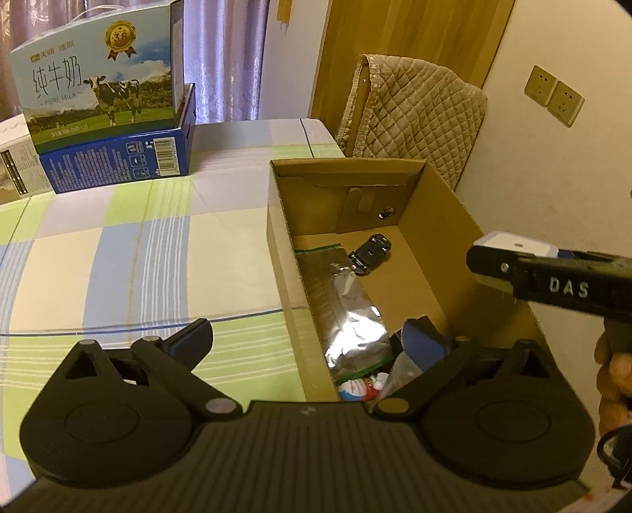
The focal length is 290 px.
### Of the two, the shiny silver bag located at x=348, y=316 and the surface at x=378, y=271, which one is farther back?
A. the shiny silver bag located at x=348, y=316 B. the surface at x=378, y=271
B. the surface at x=378, y=271

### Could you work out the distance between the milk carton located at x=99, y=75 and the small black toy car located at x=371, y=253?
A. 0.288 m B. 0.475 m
B. 0.475 m

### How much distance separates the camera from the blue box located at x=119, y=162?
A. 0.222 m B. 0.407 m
B. 0.407 m

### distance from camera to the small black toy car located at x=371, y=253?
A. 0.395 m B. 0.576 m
A. 0.395 m

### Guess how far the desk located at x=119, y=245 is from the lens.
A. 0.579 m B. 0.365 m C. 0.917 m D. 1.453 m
B. 0.365 m

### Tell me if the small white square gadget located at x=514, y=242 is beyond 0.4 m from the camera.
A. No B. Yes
A. No

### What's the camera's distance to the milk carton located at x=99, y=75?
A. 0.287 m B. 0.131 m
A. 0.287 m

